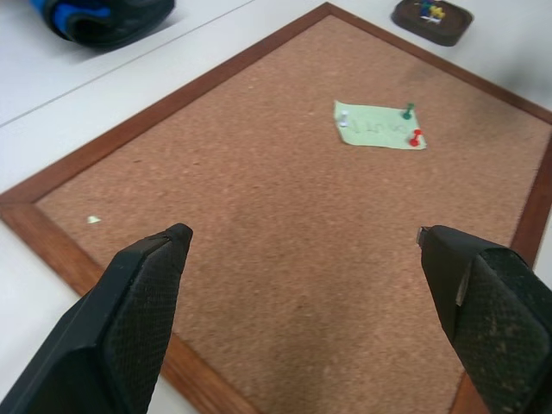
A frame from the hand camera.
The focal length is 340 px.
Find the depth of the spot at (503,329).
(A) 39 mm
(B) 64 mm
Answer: B
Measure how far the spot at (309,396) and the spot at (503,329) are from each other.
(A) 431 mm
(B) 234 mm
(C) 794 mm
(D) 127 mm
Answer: D
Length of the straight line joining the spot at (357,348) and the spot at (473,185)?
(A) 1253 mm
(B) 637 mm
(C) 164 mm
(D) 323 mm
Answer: C
